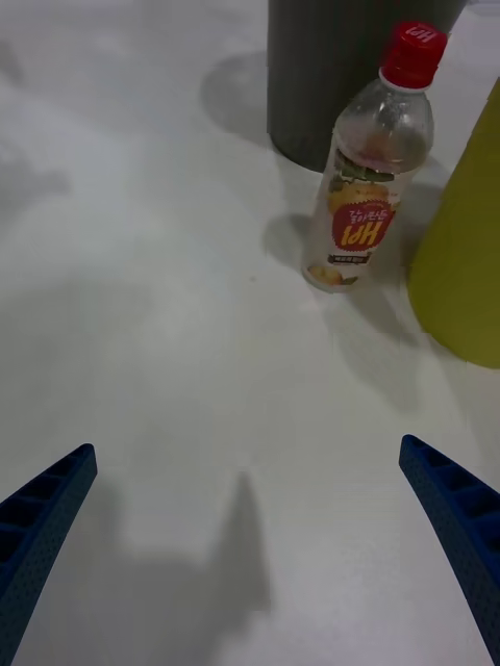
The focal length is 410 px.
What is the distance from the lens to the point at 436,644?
257 millimetres

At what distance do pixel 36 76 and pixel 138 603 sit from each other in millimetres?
606

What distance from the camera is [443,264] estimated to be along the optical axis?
32.2 cm

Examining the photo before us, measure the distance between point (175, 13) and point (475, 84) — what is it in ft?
1.55

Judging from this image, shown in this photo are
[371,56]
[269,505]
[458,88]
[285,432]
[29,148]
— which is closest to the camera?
[269,505]

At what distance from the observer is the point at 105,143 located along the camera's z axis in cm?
47.0

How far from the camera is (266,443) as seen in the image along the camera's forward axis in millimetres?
312

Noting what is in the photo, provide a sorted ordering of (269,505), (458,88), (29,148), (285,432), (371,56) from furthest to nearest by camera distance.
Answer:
1. (458,88)
2. (29,148)
3. (371,56)
4. (285,432)
5. (269,505)

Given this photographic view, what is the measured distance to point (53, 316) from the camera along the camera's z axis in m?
0.34

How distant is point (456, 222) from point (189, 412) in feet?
0.81

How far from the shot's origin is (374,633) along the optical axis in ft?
0.84

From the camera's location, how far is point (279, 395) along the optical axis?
0.33 metres

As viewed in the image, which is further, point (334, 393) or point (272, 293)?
point (272, 293)

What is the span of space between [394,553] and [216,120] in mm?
498

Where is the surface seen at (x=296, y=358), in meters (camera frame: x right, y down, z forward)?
(0.043, 0.019, 0.351)

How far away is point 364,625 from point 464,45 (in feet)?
2.65

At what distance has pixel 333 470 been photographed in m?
0.31

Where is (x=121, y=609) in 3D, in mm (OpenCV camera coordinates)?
(-76, 167, 246)

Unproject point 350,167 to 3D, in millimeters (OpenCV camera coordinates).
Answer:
(71, -115, 276)

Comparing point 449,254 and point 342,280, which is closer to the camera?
point 449,254

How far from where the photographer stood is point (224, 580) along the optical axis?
26.1 cm

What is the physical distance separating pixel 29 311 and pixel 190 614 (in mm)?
262
